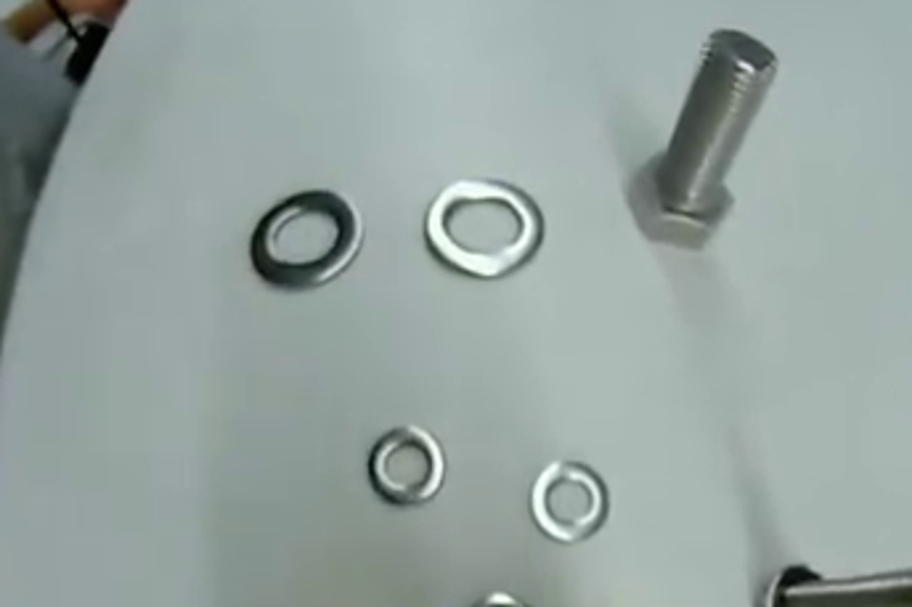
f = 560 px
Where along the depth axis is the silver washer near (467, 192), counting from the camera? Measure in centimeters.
16.7 centimeters
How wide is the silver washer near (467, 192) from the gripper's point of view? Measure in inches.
1.4 inches
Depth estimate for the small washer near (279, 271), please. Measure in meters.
0.157 meters
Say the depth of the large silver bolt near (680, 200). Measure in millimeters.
150 millimeters
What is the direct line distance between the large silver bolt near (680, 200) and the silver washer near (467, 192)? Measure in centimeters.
6.4 centimeters
